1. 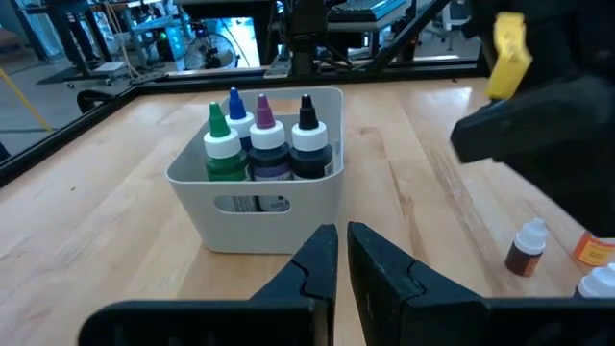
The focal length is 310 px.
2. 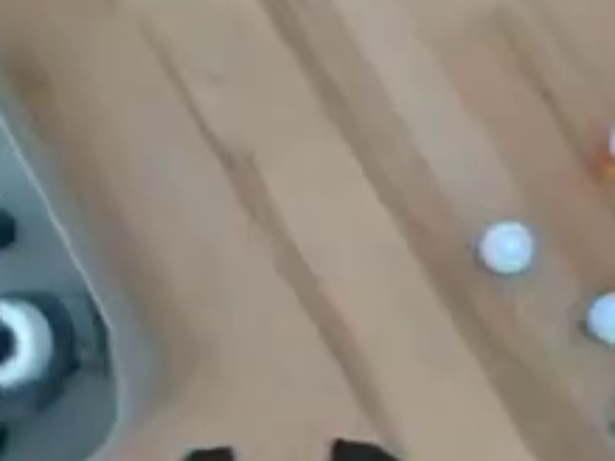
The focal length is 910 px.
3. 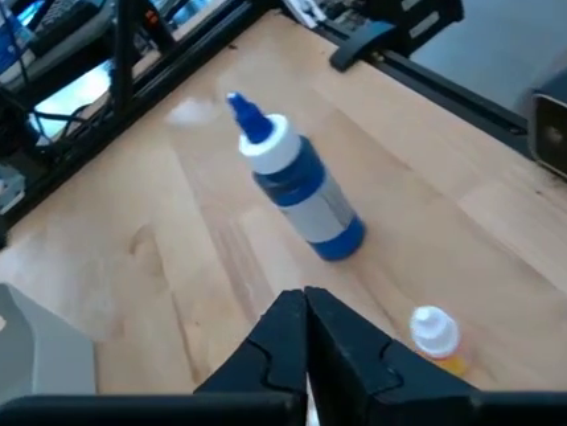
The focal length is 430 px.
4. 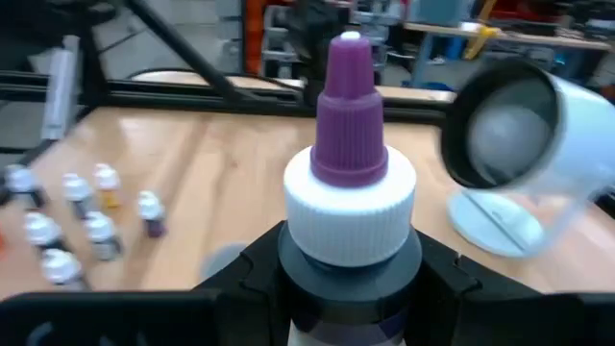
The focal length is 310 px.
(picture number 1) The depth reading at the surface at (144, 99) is twenty-six inches.
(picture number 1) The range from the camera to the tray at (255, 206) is ten inches.
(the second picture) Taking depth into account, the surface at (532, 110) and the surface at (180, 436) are seven inches apart.
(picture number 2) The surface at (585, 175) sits fourteen inches from the camera.
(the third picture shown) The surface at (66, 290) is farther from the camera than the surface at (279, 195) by seven inches.
